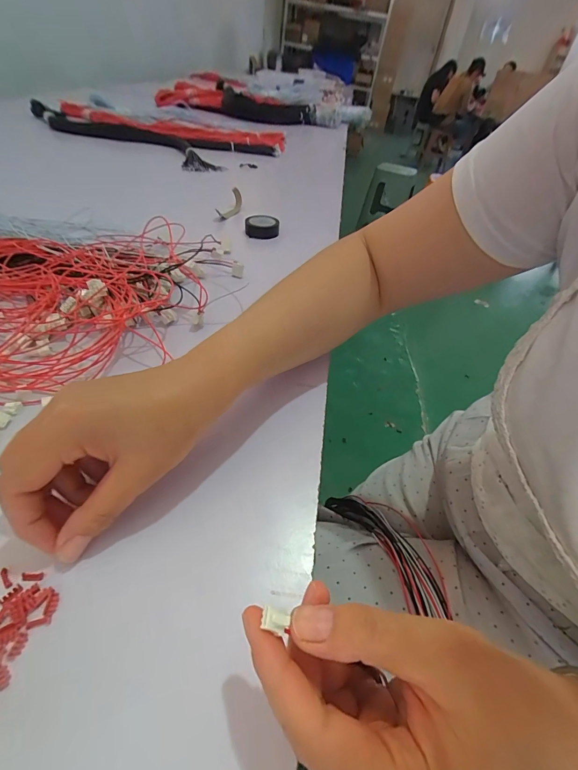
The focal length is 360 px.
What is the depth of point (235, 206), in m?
0.651
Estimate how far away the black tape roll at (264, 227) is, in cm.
59.1
